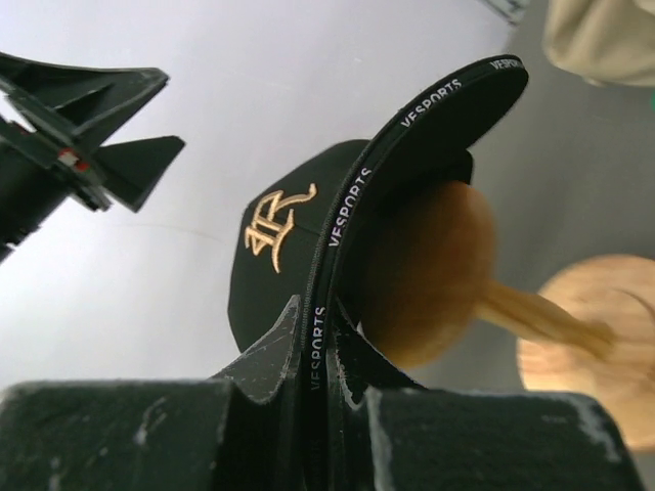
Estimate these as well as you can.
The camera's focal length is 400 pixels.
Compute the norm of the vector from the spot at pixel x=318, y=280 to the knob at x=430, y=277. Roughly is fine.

13 cm

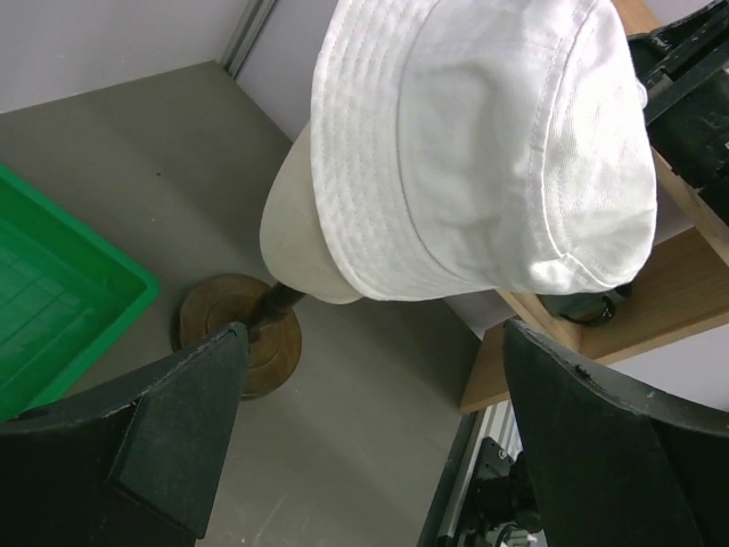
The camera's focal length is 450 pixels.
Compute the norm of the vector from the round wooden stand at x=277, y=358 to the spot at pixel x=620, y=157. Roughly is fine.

43 cm

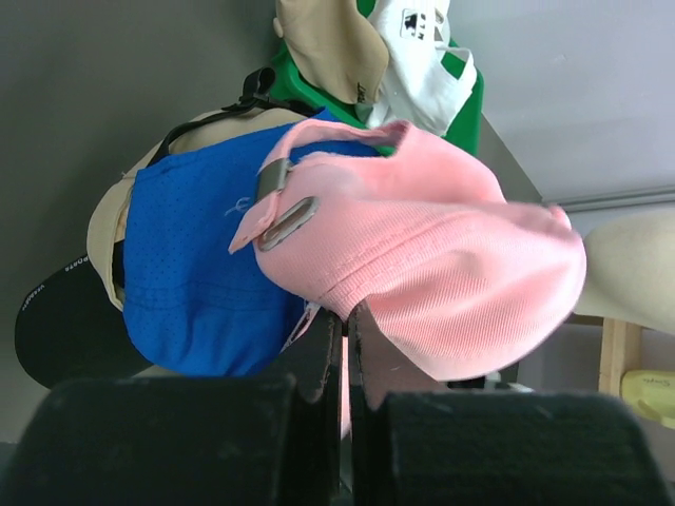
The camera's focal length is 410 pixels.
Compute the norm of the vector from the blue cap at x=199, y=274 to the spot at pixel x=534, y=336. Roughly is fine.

15 cm

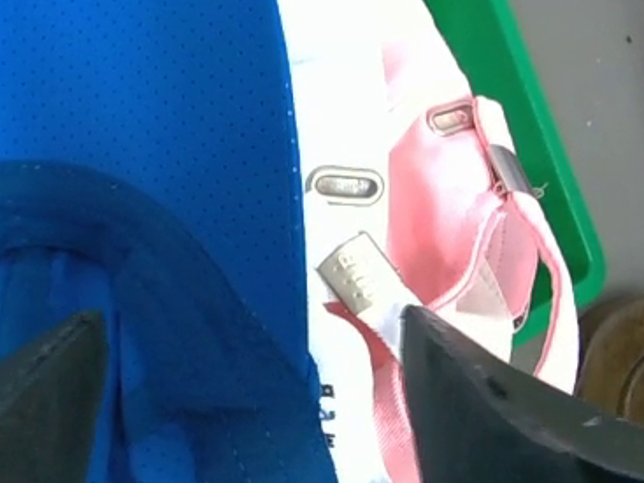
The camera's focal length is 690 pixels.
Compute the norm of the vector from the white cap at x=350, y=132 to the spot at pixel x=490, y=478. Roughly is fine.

12 cm

